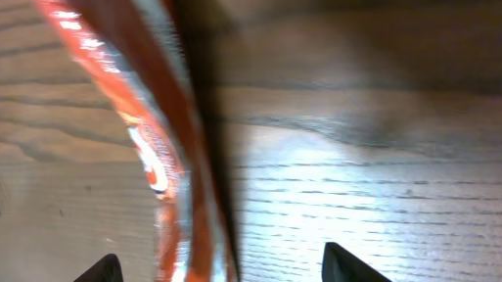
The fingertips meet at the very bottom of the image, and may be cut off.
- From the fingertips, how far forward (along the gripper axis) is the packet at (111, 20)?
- 0.033 m
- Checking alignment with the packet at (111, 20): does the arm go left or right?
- left
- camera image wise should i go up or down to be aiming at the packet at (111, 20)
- up
